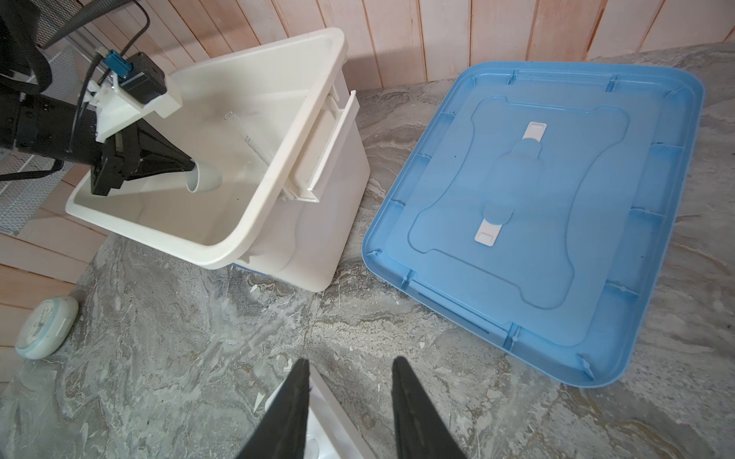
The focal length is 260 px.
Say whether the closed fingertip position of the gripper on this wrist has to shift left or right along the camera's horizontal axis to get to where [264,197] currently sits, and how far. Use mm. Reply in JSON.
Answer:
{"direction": "left", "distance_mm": 57}

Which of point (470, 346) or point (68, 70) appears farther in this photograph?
point (68, 70)

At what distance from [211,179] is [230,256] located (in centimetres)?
26.1

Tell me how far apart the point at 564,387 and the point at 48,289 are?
3.039ft

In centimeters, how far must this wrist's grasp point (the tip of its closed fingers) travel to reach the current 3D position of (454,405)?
19.3

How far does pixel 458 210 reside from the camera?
0.983ft

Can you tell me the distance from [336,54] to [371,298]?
0.772 feet

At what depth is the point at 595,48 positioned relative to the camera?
323 millimetres

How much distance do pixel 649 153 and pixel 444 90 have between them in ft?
0.81

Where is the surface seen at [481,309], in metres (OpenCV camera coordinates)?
(0.127, 0.076, 0.247)

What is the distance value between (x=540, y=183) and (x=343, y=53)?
242 millimetres

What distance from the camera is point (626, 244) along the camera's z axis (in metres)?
0.23

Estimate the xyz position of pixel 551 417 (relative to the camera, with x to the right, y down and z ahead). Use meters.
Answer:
(0.161, 0.143, 0.203)

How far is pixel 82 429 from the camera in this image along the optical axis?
372 mm

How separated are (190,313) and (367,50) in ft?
1.57

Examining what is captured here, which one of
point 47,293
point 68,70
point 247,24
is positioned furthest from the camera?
point 47,293

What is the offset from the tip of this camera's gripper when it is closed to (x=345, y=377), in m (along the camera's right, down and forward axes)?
(-0.002, 0.101, 0.177)

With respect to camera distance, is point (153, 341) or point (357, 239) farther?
point (153, 341)

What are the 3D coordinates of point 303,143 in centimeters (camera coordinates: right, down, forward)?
(-3.5, -5.8, 19.5)

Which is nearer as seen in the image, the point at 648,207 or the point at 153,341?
the point at 648,207

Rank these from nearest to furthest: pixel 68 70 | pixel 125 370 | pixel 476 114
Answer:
pixel 476 114 < pixel 125 370 < pixel 68 70

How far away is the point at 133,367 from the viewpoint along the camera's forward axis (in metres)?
0.39

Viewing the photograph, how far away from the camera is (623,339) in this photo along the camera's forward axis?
201 millimetres

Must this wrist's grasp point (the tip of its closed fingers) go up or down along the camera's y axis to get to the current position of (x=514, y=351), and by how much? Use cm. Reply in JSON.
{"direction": "down", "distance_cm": 5.3}

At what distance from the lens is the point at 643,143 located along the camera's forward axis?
259mm

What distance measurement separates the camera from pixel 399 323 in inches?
10.84

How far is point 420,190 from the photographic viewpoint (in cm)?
33.0
